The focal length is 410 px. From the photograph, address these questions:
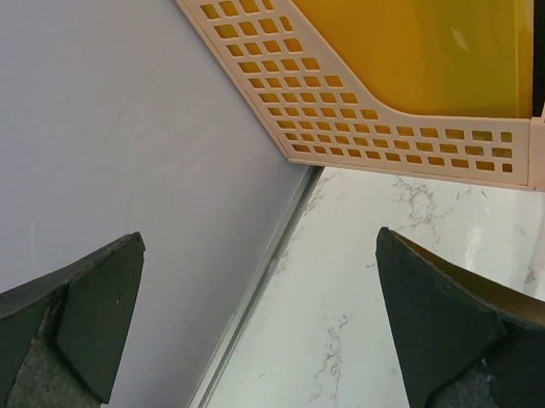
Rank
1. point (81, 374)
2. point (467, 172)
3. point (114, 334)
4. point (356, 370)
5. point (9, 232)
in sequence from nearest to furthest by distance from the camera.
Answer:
1. point (81, 374)
2. point (114, 334)
3. point (9, 232)
4. point (356, 370)
5. point (467, 172)

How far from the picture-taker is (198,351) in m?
0.428

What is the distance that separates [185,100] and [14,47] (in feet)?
0.467

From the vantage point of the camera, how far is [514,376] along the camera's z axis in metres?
0.070

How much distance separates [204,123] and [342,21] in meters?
0.163

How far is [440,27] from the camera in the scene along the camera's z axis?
259mm

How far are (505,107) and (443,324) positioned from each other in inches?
10.17

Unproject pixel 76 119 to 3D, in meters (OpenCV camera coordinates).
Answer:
(-0.143, -0.061, 0.290)

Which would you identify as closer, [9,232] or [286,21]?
[9,232]

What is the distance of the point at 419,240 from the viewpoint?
374 millimetres

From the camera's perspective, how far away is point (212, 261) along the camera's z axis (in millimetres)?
426

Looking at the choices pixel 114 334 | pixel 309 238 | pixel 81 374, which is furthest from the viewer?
pixel 309 238

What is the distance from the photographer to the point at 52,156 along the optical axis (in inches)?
11.07

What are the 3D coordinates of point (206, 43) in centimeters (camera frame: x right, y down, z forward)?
(-5.9, -14.5, 35.9)

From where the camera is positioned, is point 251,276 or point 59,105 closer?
point 59,105

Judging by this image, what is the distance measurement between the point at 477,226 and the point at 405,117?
115mm

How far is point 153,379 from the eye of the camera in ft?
1.278

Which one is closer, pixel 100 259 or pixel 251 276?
pixel 100 259

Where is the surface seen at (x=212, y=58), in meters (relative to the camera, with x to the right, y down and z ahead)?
(-0.056, -0.137, 0.378)

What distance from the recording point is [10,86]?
0.252 m

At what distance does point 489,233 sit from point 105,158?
12.70 inches

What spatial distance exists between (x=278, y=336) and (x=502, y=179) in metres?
0.246

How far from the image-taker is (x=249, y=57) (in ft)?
1.164
